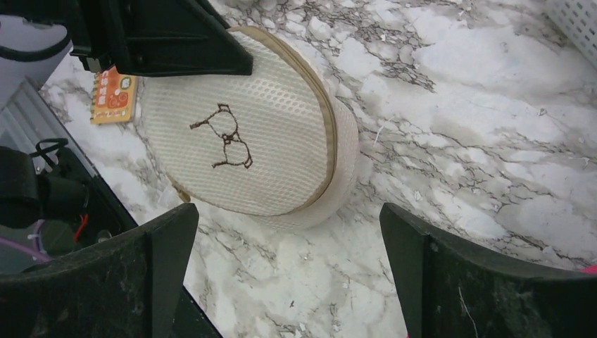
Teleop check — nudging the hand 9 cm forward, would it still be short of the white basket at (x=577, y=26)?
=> yes
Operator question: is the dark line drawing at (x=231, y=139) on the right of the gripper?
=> no
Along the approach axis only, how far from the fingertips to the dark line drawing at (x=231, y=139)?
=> roughly 4 in
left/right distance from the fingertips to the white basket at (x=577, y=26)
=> 10 in to the right
